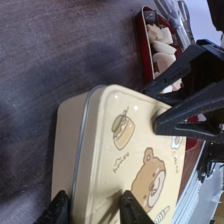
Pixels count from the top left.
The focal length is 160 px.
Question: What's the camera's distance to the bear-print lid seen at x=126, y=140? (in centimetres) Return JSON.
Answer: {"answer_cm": 9.4}

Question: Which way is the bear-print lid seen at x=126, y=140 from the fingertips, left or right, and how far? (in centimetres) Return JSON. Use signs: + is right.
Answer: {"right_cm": 1.9}

